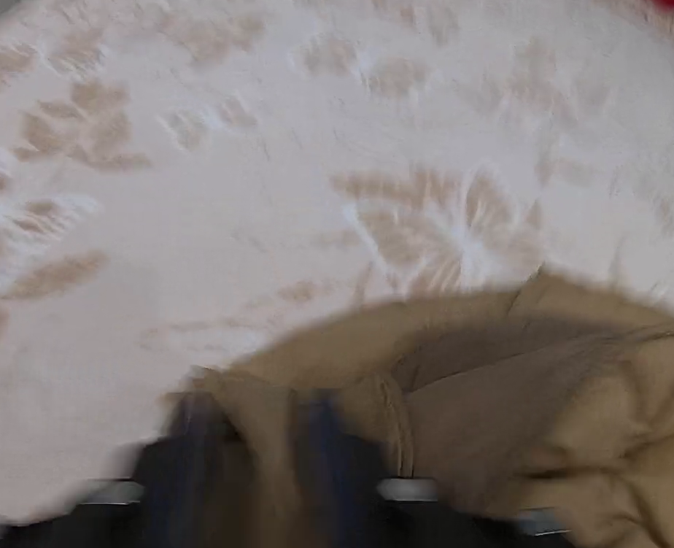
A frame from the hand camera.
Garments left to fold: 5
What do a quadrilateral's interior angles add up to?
They add up to 360 degrees.
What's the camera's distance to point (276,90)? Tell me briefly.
It's roughly 315 mm from the lens.
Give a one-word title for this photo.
Laundry
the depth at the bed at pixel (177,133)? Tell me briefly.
It's roughly 270 mm from the lens.
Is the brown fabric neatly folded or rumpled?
The brown fabric is rumpled.
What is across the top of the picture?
A pale floral-patterned cloth
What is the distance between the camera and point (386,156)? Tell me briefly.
It's about 291 mm away.
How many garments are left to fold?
5 garments
